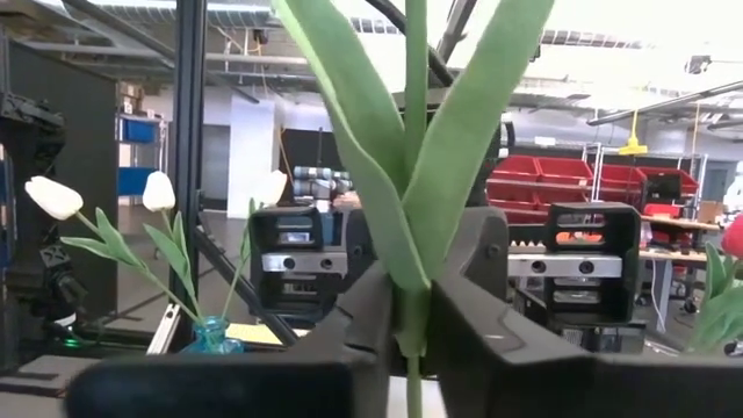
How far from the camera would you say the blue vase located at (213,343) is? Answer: 487 millimetres
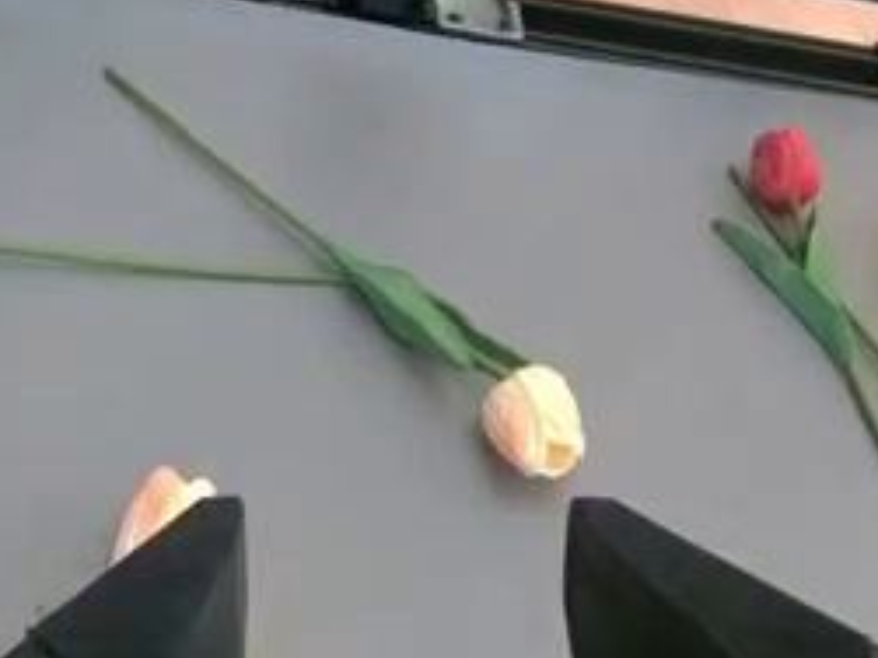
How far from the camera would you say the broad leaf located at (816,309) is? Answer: 523 millimetres
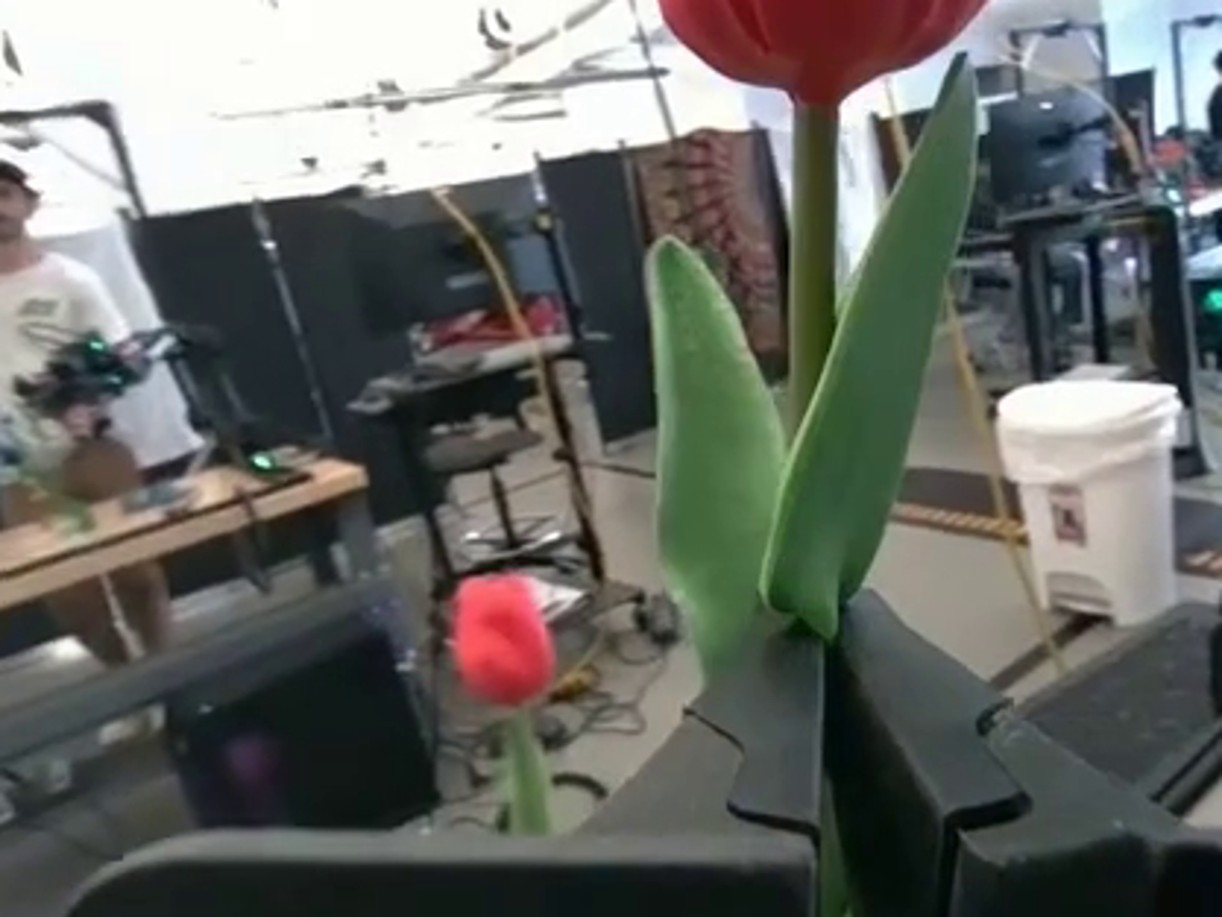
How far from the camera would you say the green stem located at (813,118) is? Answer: 105 millimetres
